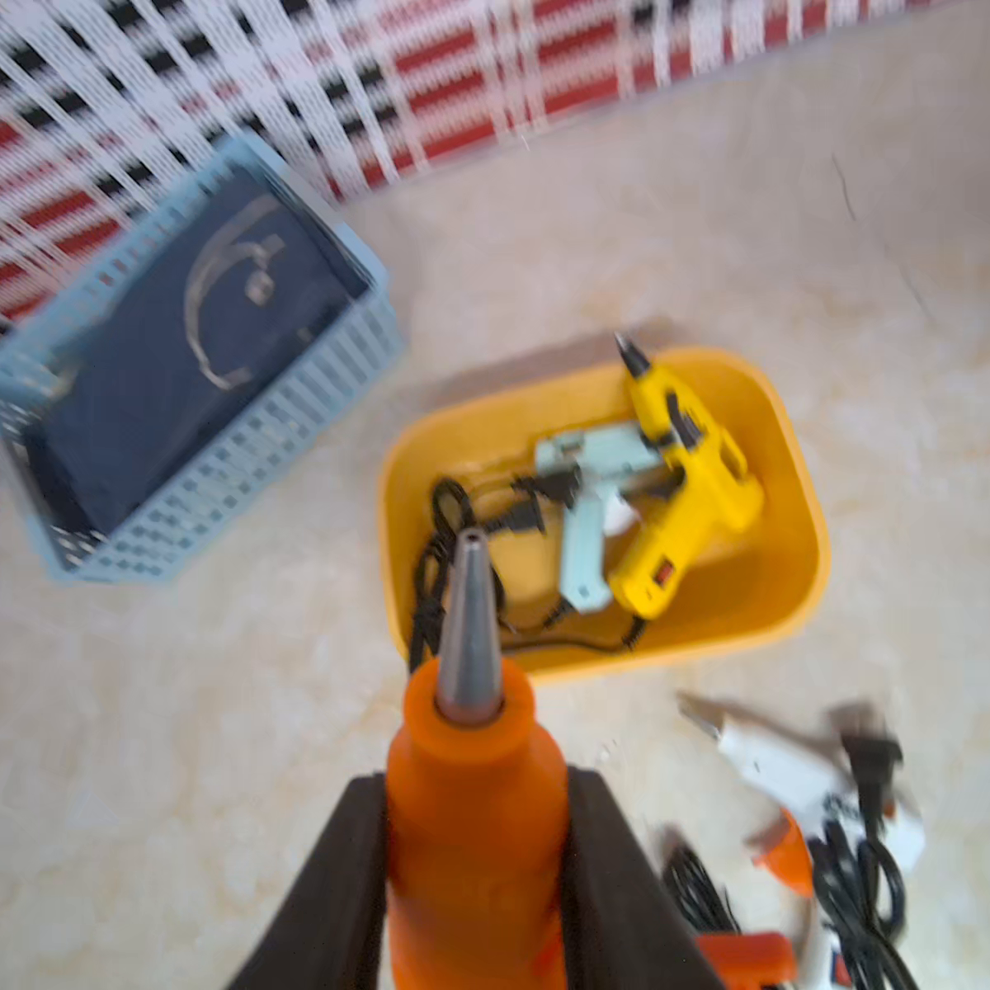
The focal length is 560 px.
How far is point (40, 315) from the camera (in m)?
0.435
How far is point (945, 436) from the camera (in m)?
0.346
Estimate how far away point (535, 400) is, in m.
0.359
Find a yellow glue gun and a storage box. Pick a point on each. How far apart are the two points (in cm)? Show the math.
Yellow glue gun: at (718, 500), depth ≈ 32.9 cm
Storage box: at (266, 438), depth ≈ 40.1 cm
Gap across the image ≈ 29.6 cm
Depth gap = 40.1 − 32.9 = 7.2 cm
Total distance = √(gap across the image² + depth gap²) = √(29.6² + 7.2²) = 30.5 cm
